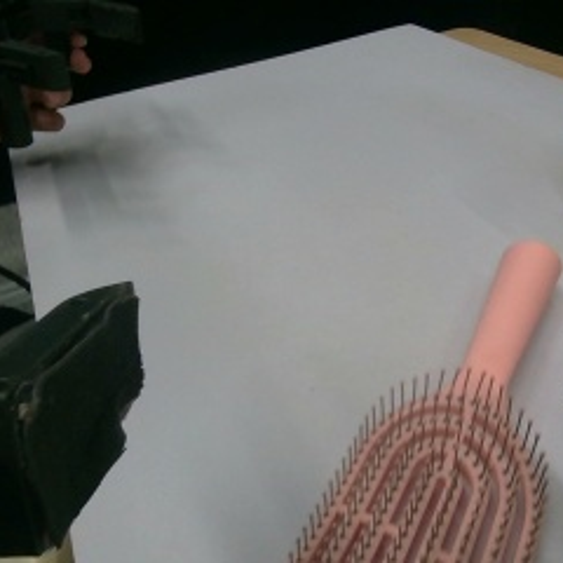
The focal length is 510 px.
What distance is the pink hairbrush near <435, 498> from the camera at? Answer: Roughly 0.189 m.
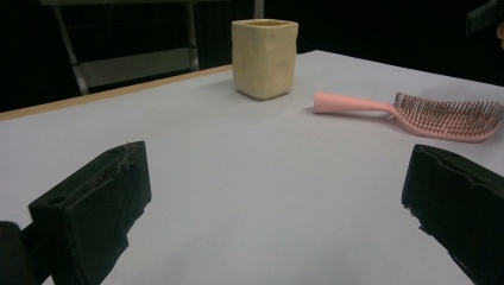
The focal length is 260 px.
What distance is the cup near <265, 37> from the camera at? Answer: Roughly 0.357 m.
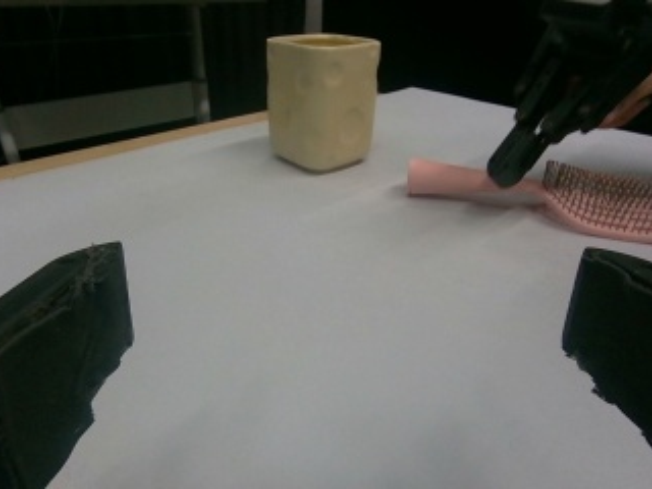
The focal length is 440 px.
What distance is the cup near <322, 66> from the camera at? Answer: Roughly 0.358 m.
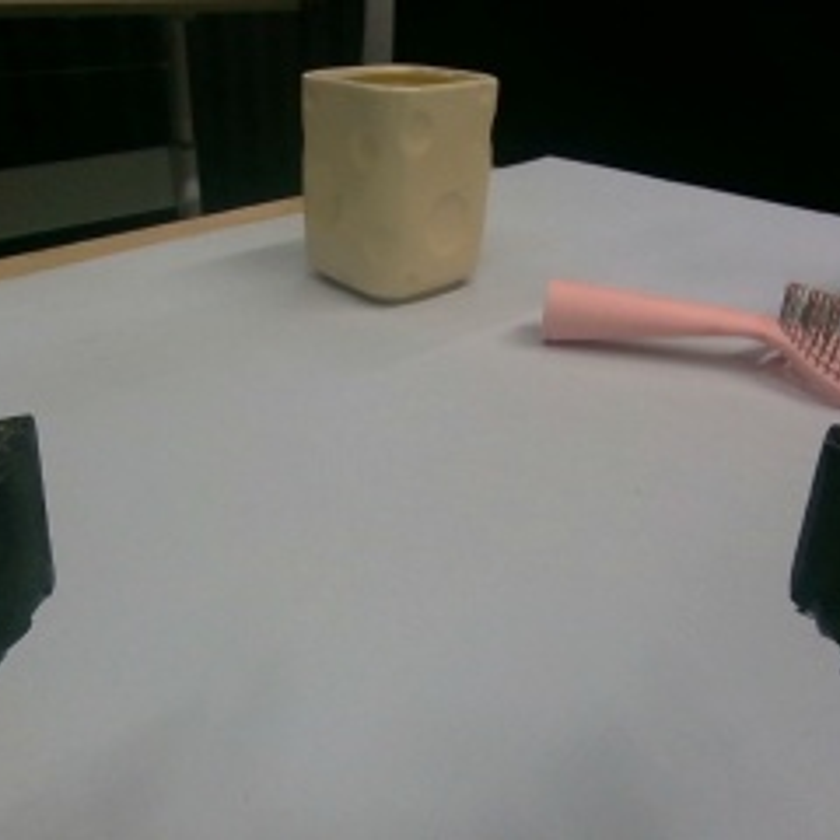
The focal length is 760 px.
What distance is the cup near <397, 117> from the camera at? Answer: Roughly 0.357 m.
